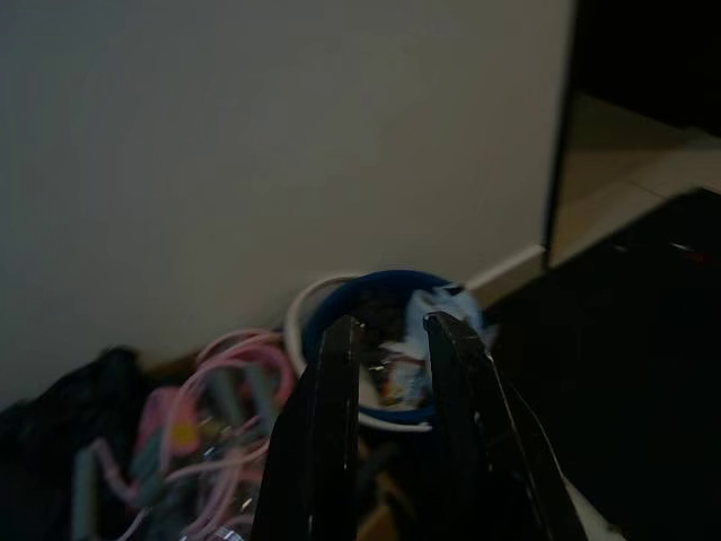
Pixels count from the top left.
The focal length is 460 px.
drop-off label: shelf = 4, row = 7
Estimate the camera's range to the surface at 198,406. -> The distance from the camera to the surface at 198,406 is 72.3 centimetres.
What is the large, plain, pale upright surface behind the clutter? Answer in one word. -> Wall
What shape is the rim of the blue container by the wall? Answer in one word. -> Round
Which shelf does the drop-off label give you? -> The label gives shelf 4.
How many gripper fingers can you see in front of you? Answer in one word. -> Two
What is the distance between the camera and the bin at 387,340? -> The z-distance from the camera to the bin at 387,340 is 81.3 centimetres.
